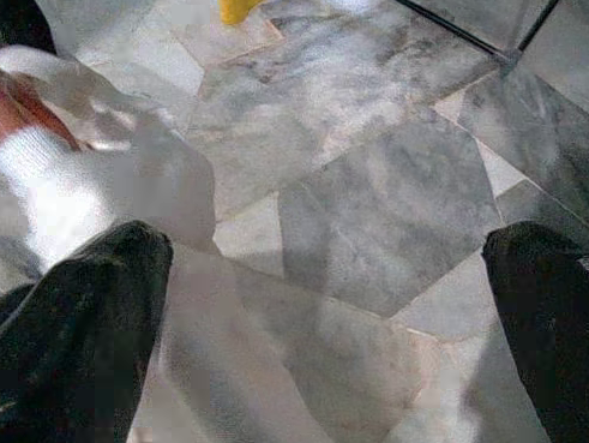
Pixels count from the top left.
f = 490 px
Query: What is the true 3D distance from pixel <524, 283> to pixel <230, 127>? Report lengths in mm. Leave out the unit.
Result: 871
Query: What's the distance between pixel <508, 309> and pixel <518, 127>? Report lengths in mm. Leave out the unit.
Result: 1054
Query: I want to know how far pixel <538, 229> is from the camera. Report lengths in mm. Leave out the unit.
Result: 86
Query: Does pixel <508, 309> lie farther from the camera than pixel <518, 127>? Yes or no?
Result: no
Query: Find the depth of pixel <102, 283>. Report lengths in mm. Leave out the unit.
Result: 71
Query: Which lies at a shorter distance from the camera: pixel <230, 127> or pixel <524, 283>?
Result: pixel <524, 283>
